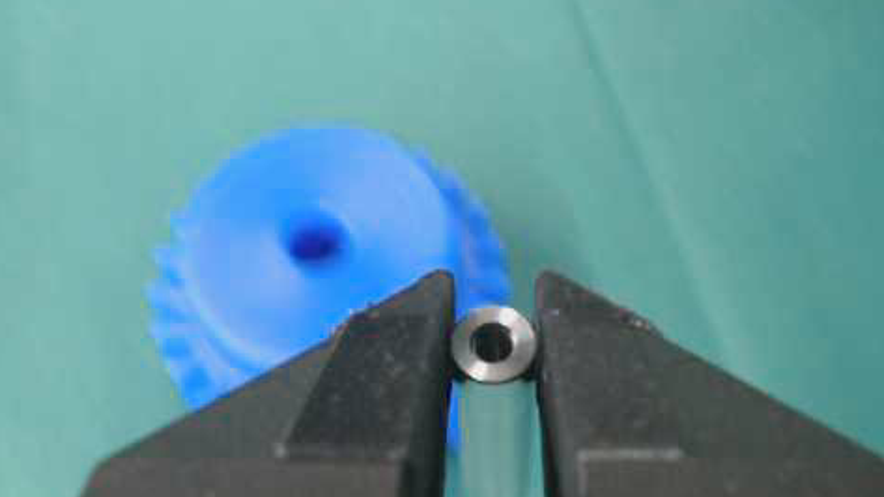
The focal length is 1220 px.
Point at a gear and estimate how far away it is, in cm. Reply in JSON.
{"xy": [275, 269], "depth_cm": 25.4}
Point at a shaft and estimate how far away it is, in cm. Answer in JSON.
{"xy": [492, 344], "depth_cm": 14.6}
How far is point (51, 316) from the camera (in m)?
0.301
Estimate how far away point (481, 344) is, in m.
0.145
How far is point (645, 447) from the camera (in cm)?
9.9
